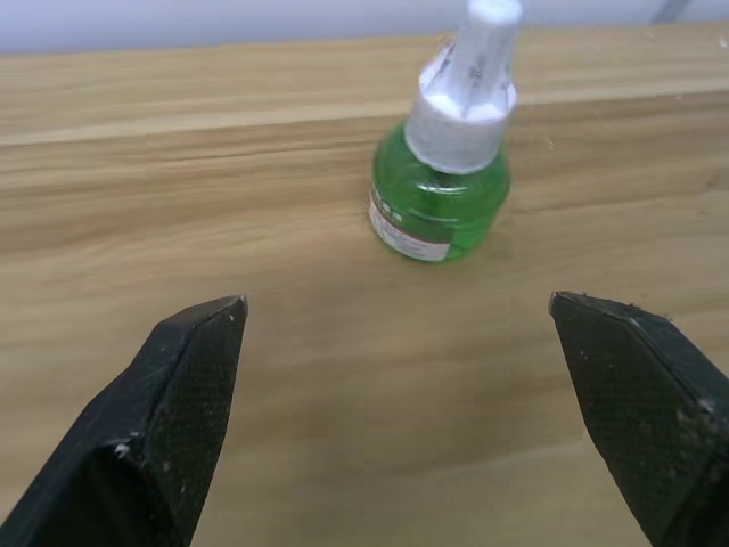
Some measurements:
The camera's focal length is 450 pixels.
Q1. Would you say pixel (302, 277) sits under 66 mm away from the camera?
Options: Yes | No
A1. No

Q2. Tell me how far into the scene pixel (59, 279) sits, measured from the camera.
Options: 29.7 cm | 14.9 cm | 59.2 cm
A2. 14.9 cm

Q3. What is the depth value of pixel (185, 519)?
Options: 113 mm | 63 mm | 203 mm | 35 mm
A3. 63 mm

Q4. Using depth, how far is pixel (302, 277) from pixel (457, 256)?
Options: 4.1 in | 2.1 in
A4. 2.1 in

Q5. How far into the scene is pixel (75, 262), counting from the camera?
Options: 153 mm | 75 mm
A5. 153 mm

